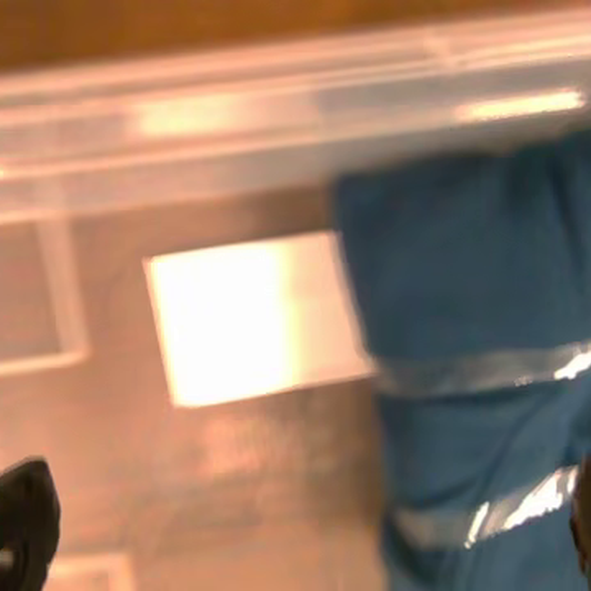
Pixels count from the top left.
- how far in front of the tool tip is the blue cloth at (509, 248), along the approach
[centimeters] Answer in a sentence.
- Projected onto the approach axis, the distance from the fingertips to the blue cloth at (509, 248) comes to 9.9 centimeters.
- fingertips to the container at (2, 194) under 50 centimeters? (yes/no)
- Yes.
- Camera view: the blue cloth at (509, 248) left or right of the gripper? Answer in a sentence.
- From the hand's current position, the blue cloth at (509, 248) is to the right.
